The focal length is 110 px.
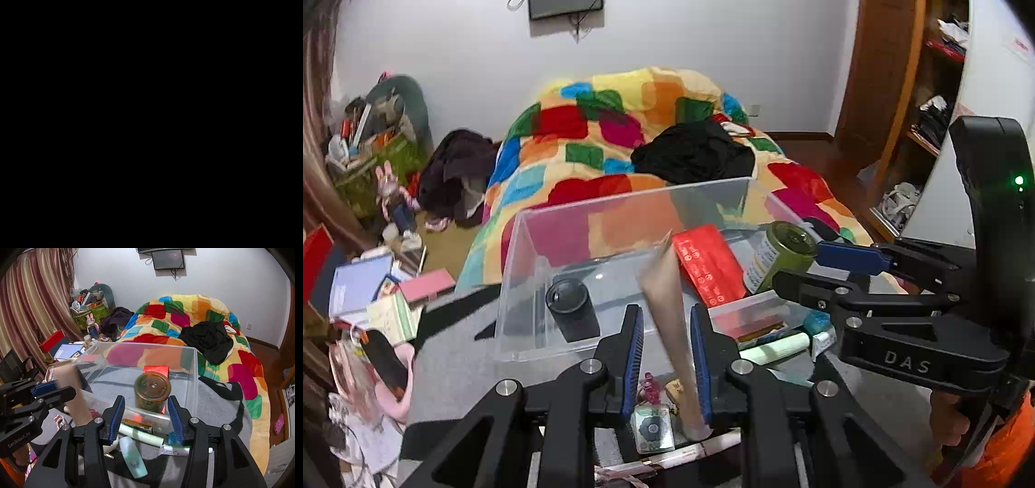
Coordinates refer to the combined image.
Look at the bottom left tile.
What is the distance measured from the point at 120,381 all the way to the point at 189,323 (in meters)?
0.642

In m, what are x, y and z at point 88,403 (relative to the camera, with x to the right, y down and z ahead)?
(-0.105, 0.062, 0.185)

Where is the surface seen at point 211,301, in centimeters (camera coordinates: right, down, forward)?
(46.1, -48.0, 58.6)

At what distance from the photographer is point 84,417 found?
0.463 feet

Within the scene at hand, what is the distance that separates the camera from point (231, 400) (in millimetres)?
177

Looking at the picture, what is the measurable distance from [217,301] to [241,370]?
0.570 m

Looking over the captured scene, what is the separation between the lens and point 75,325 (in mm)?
1531

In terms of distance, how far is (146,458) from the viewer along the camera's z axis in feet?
0.441

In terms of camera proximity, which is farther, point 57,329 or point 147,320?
point 57,329

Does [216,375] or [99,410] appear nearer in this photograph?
[99,410]

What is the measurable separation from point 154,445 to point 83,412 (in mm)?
116

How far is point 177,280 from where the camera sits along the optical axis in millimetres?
1114

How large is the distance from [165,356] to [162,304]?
2.048 ft

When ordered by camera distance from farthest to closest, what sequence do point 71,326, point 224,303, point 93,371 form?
point 71,326
point 224,303
point 93,371

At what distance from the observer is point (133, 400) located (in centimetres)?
22.4

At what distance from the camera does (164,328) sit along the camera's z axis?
639 mm

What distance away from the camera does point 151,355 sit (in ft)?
0.850
